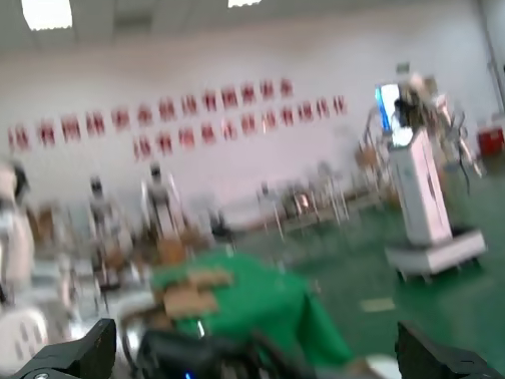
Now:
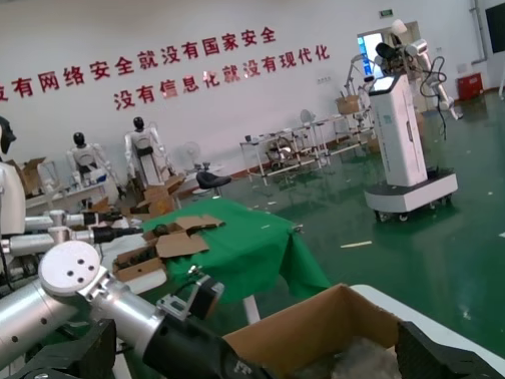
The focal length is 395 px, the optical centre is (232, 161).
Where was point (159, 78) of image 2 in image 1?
[178, 127]
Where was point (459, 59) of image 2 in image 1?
[478, 114]
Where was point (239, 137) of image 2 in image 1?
[256, 188]
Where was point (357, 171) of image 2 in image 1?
[377, 227]
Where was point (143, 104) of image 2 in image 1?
[161, 153]
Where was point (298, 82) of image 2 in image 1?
[315, 133]
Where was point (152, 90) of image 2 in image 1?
[171, 139]
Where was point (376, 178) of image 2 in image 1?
[397, 235]
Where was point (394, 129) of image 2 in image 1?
[415, 185]
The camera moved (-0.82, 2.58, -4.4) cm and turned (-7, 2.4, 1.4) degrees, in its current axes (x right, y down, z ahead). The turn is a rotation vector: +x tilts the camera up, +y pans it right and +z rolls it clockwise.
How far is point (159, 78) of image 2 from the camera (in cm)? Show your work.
Match in image 1: (178, 127)
Lens distortion: small
Without the rotation = (178, 127) rotated by (7, -2.4, -1.4) degrees = (158, 79)
Disparity in x = 158 - 159 = -1 px, too small to triangulate
Estimated depth: about 619.2 cm
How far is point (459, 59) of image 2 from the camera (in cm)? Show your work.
Match in image 1: (478, 114)
Lens distortion: small
Without the rotation = (478, 114) rotated by (7, -2.4, -1.4) degrees = (459, 60)
Disparity in y = 60 - 59 = 1 px, too small to triangulate
Estimated depth: about 773.1 cm
